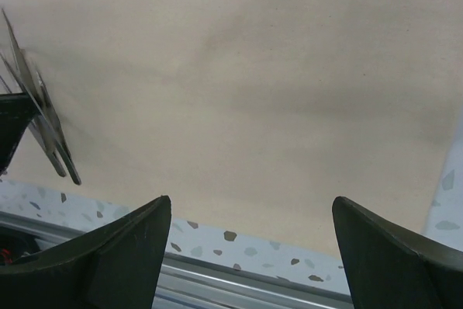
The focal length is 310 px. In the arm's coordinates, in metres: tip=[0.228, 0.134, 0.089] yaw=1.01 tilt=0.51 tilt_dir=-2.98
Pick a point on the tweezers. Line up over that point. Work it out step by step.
Tweezers: at (45, 127)
Going straight down, the gripper lands at: (291, 141)
Error right in the image ≈ -0.244 m
Error up in the image ≈ -0.020 m (as if seen from straight overhead; perspective puts the point's pixel above the landing spot)
Image right, in the arm's axes = (cos(yaw), sin(yaw)) = (cos(1.01), sin(1.01)) = (0.532, 0.847)
Image up, in the arm's axes = (-sin(yaw), cos(yaw)) = (-0.847, 0.532)
Move = error right × image right + error up × image up = -0.244 × (0.532, 0.847) + (-0.020) × (-0.847, 0.532) = (-0.113, -0.217) m
Goal = tip + move = (0.228, 0.134) + (-0.113, -0.217) = (0.115, -0.083) m
Length of the move = √((-0.113)² + (-0.217)²) = 0.245 m
Lined up to begin with (within 0.02 m)? 0.245 ≥ 0.02, so no
